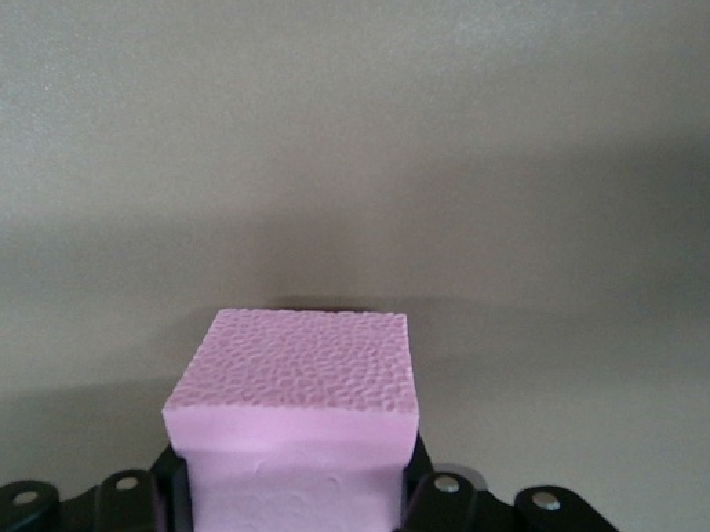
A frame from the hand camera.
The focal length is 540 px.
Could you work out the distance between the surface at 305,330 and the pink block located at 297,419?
3.6 centimetres

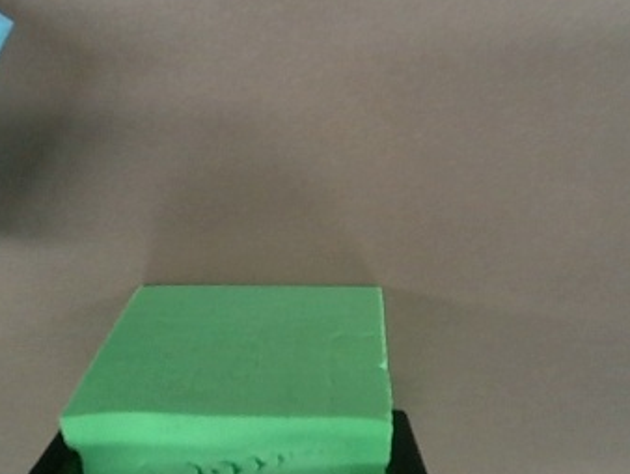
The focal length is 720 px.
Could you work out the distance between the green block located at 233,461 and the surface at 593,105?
11.1 centimetres

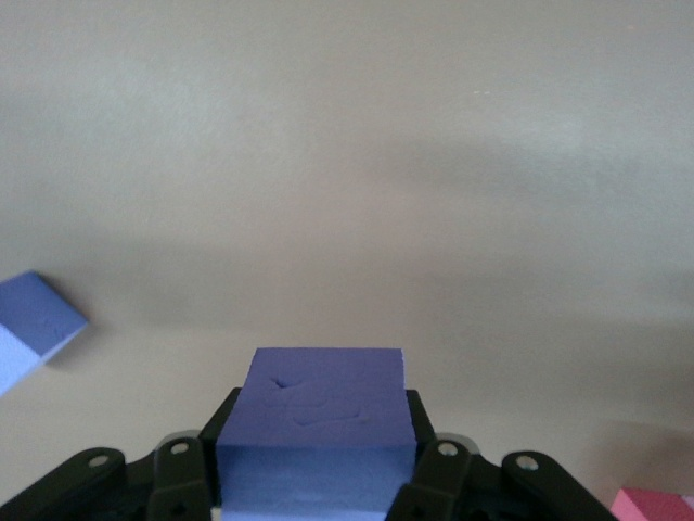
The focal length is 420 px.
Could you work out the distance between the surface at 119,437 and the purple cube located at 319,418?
33.8 centimetres

